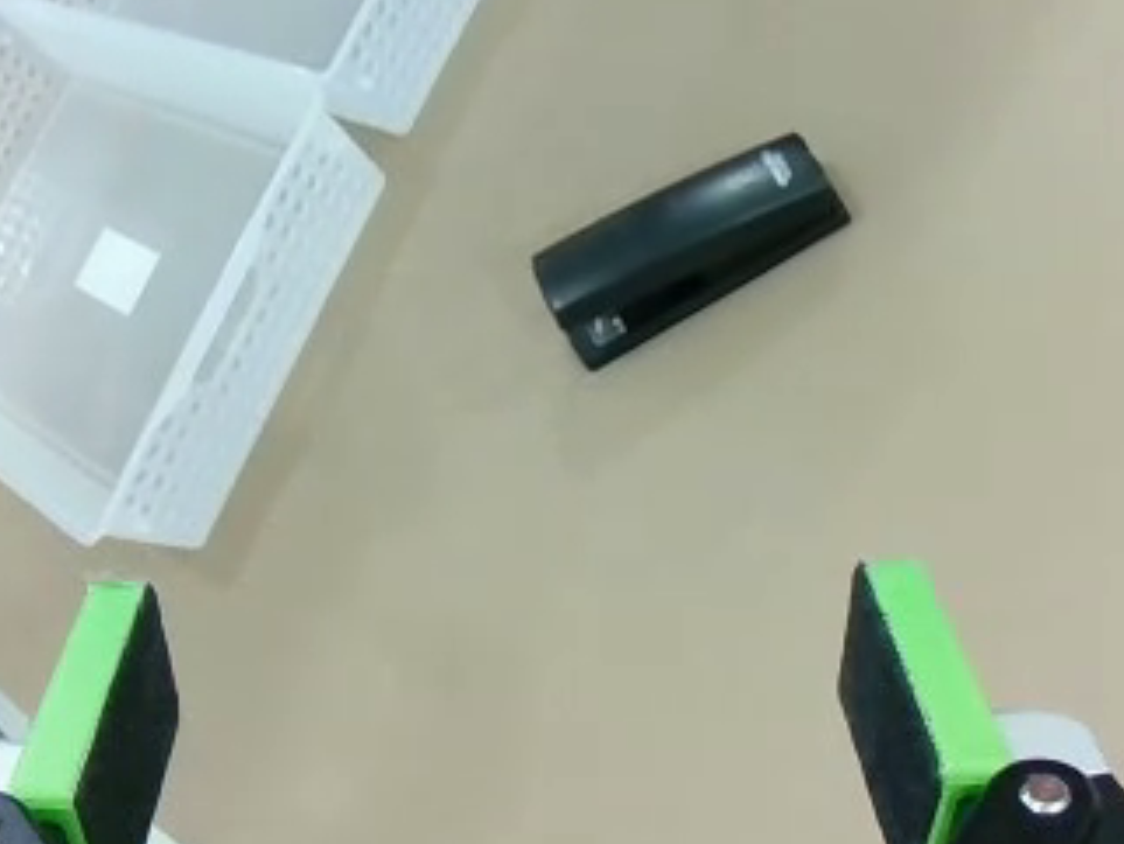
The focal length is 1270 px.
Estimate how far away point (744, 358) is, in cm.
47.3
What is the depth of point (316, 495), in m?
0.54
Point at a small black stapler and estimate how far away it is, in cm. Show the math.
Position in the image: (646, 267)
Endpoints: (559, 316), (819, 165)
Size in the image = sqrt((819 - 559)**2 + (316 - 165)**2) = 301 px
True size ~ 11.0 cm
Distance from the camera = focal length * true size / size in the image = 1270 * 11.0 / 301 = 46.4 cm
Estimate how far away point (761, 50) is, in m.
0.52
